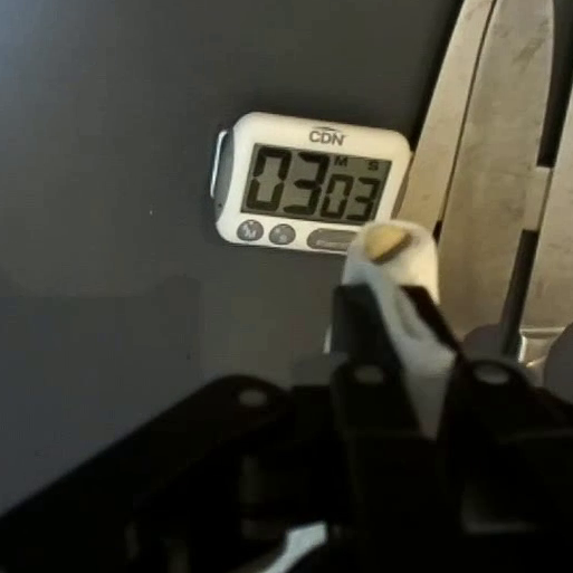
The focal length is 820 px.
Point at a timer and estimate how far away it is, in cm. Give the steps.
Location: (308, 175)
Edge pixels: (212, 173), (397, 198)
Apparent size = sqrt((397 - 212)^2 + (198 - 173)^2) = 187 px
Real size ≈ 8.4 cm
Distance = focal length * real size / apparent size = 820 * 8.4 / 187 = 36.8 cm
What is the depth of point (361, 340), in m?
0.144
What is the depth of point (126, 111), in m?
0.361
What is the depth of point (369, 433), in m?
0.106
